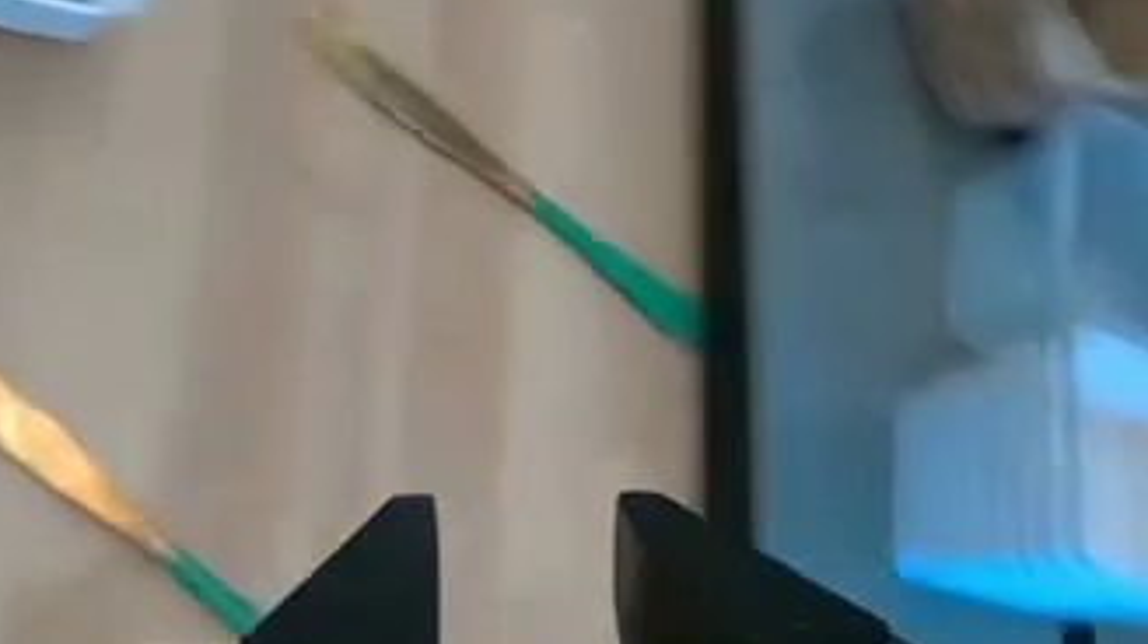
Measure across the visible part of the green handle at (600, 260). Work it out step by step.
True span ≈ 9.7 cm
Opposite edges: (534, 214), (700, 330)
Span in pixels = √((700 - 534)² + (330 - 214)²) = 203 px
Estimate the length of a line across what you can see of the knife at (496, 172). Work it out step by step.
True span ≈ 23.0 cm
Opposite edges: (307, 21), (700, 336)
Span in pixels = √((700 - 307)² + (336 - 21)²) = 504 px
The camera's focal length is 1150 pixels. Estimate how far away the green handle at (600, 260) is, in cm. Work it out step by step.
Distance = focal length · true span / span in pixels = 1150 · 9.7 / 203 = 55.0 cm
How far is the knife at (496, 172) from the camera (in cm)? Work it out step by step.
Distance = focal length · true span / span in pixels = 1150 · 23.0 / 504 = 52.5 cm
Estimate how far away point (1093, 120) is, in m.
1.623
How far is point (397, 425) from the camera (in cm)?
47.0
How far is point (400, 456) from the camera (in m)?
0.467
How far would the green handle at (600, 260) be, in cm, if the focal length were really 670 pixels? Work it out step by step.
Distance = focal length · true span / span in pixels = 670 · 9.7 / 203 = 32.0 cm
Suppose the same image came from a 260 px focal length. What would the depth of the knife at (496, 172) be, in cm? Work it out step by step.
Distance = focal length · true span / span in pixels = 260 · 23.0 / 504 = 11.9 cm
